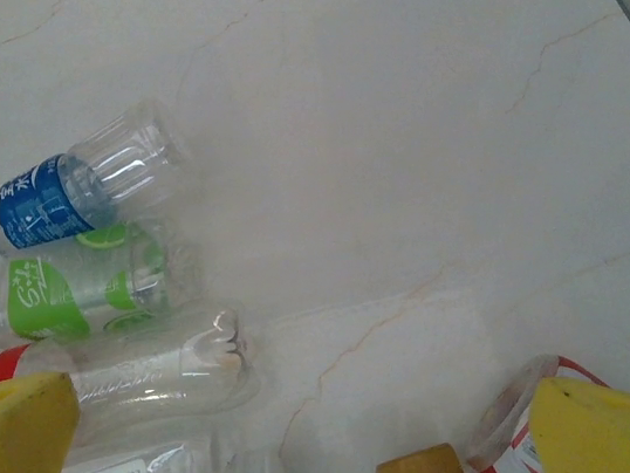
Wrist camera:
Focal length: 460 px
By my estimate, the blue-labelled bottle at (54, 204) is 10.6 inches from the camera.
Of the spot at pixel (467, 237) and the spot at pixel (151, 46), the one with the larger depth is the spot at pixel (151, 46).
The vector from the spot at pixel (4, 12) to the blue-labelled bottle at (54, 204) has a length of 11.4 inches.
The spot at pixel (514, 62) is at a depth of 13.4 inches.
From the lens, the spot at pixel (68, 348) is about 9.8 inches away.
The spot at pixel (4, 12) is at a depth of 16.8 inches.
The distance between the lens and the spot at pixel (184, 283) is 10.5 inches.
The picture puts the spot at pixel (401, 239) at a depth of 11.8 inches.
